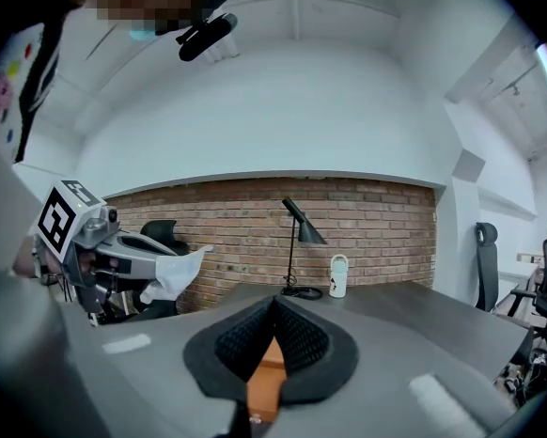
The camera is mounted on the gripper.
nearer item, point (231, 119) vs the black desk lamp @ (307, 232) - The black desk lamp @ (307, 232).
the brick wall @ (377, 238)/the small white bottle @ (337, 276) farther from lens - The brick wall.
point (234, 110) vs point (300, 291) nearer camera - Point (300, 291).
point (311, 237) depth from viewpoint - 0.685 m.
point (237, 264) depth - 0.904 m.
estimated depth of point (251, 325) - 0.074 m.
